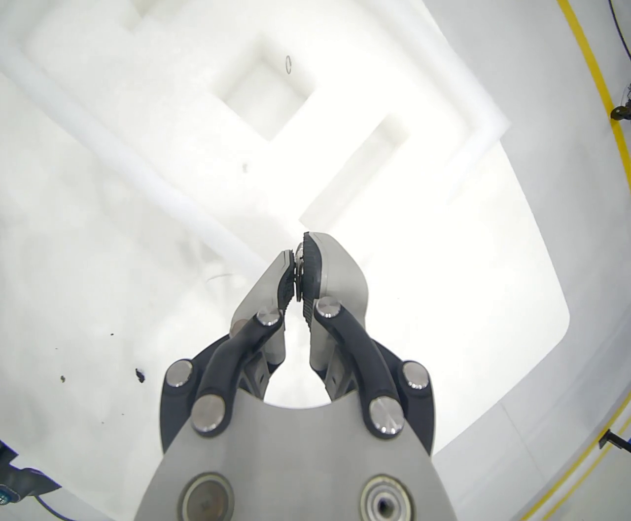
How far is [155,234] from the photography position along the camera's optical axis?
198 millimetres

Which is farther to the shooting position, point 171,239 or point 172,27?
point 171,239

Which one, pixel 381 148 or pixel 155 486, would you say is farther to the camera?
pixel 381 148

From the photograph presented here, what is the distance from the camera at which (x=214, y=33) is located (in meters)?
0.152

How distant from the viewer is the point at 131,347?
0.695 ft

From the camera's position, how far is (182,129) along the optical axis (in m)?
0.156

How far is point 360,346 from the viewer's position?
74 mm

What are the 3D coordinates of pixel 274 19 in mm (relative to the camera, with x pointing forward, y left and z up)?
(156, 20, 163)

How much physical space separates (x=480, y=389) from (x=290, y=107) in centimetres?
37.8

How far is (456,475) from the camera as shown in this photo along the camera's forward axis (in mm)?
1143

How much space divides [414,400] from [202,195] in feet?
0.533

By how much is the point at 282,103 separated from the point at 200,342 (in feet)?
0.705

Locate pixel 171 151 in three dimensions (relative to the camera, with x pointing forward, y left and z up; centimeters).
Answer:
(15.6, 8.9, 6.7)

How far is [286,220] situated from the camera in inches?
6.95

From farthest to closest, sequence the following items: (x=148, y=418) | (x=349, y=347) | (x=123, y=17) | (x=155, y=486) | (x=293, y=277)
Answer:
1. (x=148, y=418)
2. (x=123, y=17)
3. (x=293, y=277)
4. (x=349, y=347)
5. (x=155, y=486)

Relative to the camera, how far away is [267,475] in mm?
46

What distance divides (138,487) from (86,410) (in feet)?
0.363

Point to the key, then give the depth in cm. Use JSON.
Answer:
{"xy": [298, 275], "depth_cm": 12.1}
